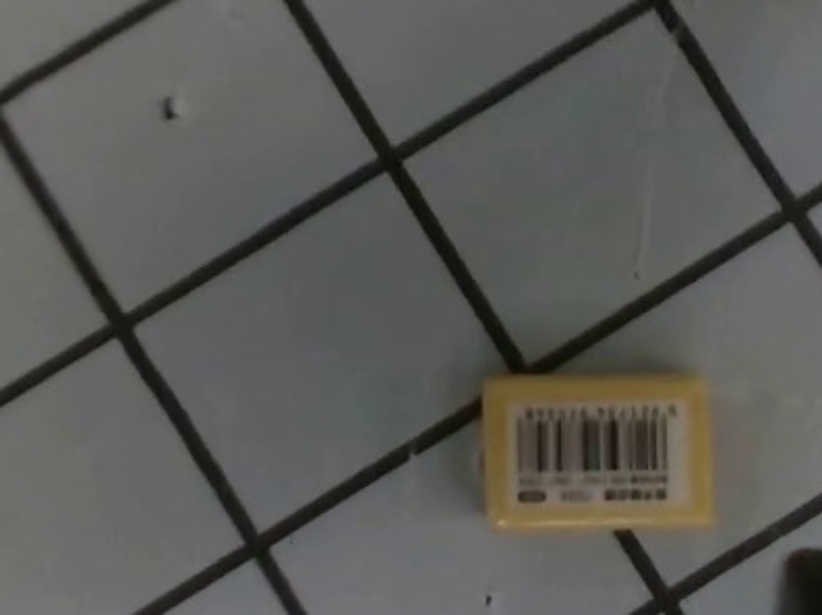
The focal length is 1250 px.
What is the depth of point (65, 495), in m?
0.201
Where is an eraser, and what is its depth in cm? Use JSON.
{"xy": [584, 452], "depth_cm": 19.0}
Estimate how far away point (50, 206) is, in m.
0.204
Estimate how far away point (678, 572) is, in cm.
19.9
